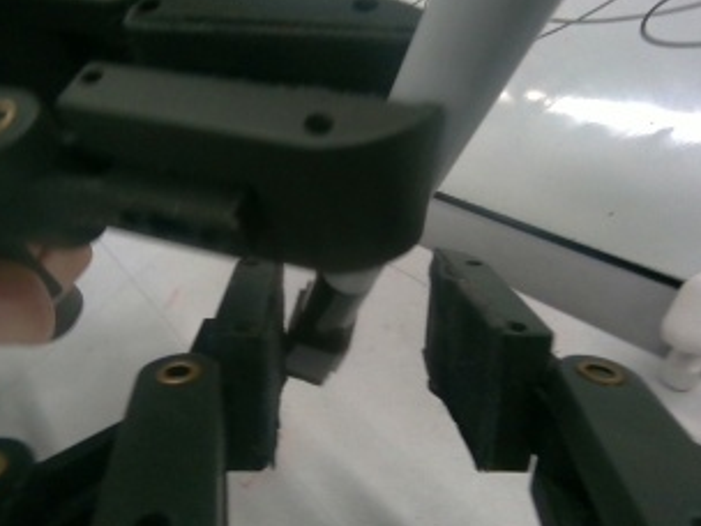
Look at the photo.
Relative to the spot at (411, 381), how far back does the spot at (199, 259) sit?
A) 4 cm
B) 9 cm
C) 19 cm
D) 40 cm
B
Relative to the spot at (515, 324), how far back does the spot at (575, 91) sit?
A) 9 cm
B) 19 cm
A
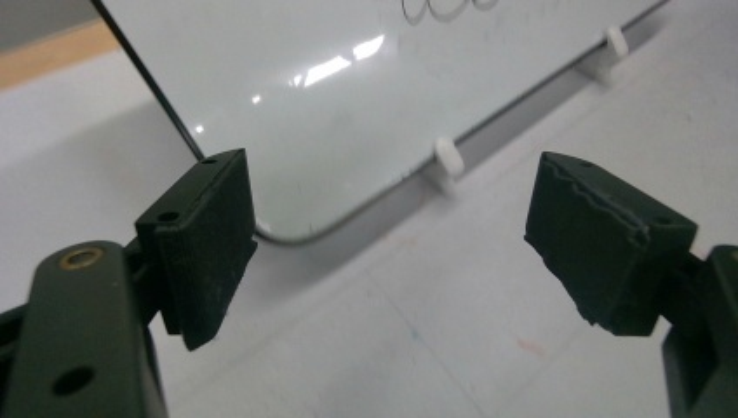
Relative to the spot at (317, 343), how far back does the spot at (625, 107) sit?
A) 16 cm
B) 9 cm
B
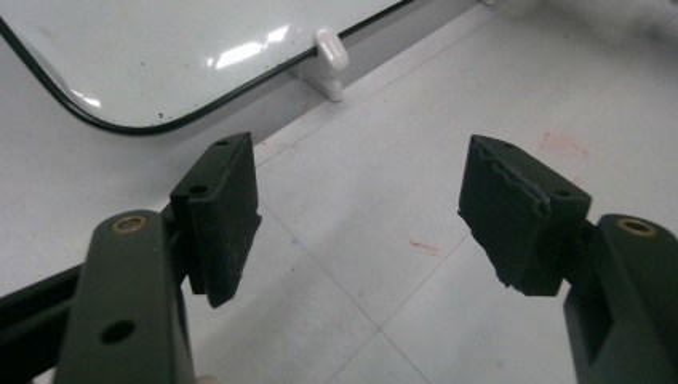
Relative to the spot at (398, 101), how far back does the spot at (466, 39) sit?
A) 4 cm
B) 7 cm
A
